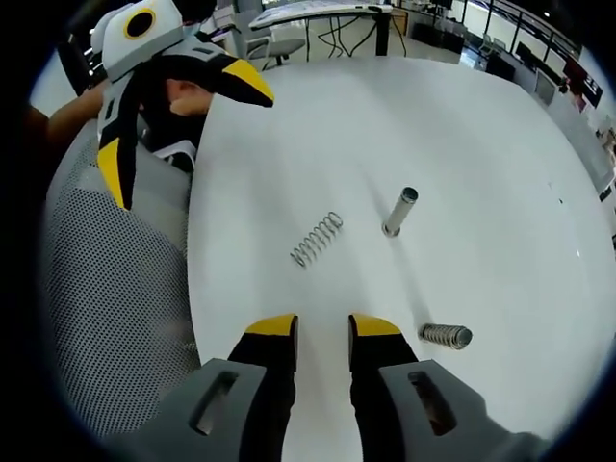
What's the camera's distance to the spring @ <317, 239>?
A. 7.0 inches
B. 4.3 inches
A.
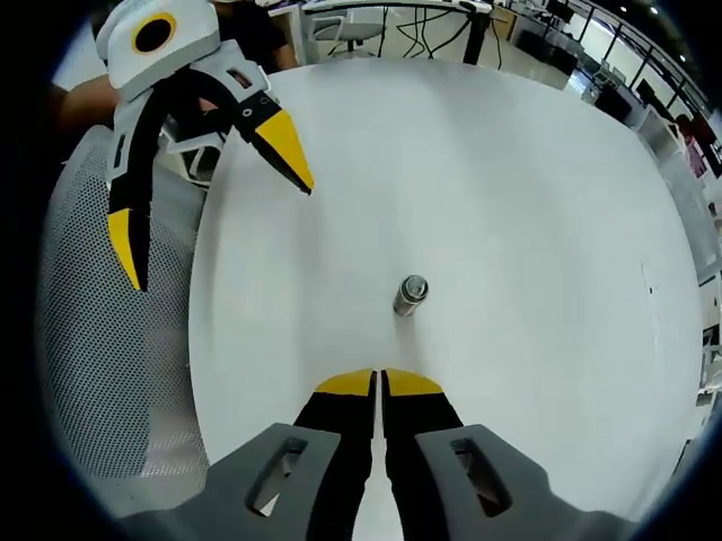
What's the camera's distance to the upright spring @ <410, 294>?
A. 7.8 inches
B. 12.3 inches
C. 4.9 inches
C.
